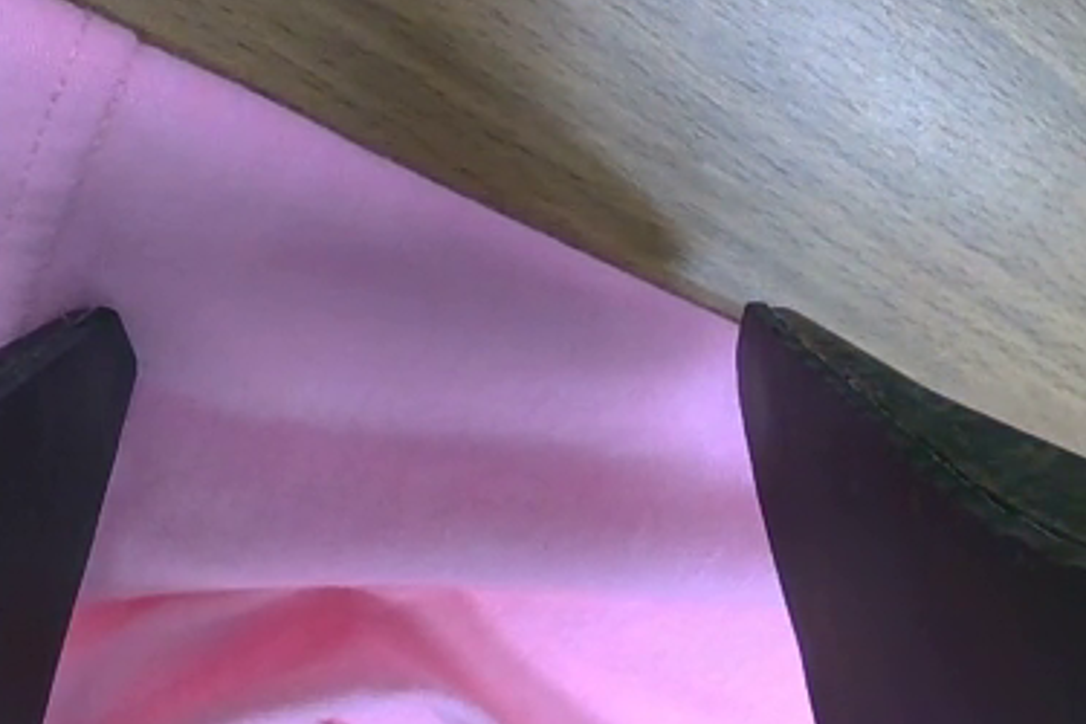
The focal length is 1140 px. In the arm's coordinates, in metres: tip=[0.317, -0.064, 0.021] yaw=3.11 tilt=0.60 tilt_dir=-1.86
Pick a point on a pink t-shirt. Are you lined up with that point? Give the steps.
Pink t-shirt: pixel (430, 618)
Going straight down, the gripper lands at: (425, 318)
Gap right in the image ≈ 0.000 m
Gap up in the image ≈ -0.049 m
Image right, in the arm's axes = (cos(yaw), sin(yaw)) = (cos(3.11), sin(3.11)) = (-1.000, 0.032)
Image up, in the arm's axes = (-sin(yaw), cos(yaw)) = (-0.032, -1.000)
Move = gap right × image right + gap up × image up = 0.000 × (-1.000, 0.032) + (-0.049) × (-0.032, -1.000) = (0.002, 0.049) m
Goal = tip + move = (0.317, -0.064) + (0.002, 0.049) = (0.319, -0.015) m
Length of the move = √(0.002² + 0.049²) = 0.049 m
Lined up (within 0.02 m)? 0.049 ≥ 0.02, so no
